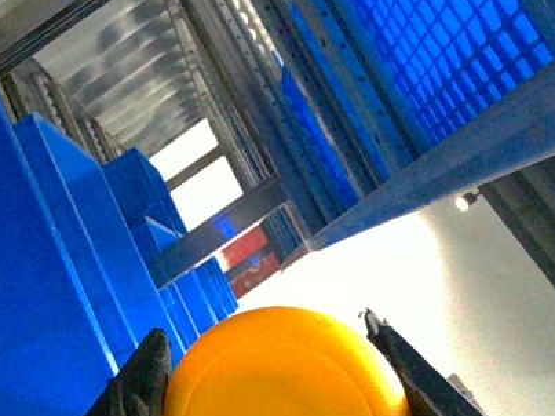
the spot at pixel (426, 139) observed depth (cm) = 53.1
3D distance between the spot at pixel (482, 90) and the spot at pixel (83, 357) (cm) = 41.9
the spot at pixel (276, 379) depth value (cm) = 7.8
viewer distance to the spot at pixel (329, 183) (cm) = 92.5
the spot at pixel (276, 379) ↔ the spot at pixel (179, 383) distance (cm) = 1.4
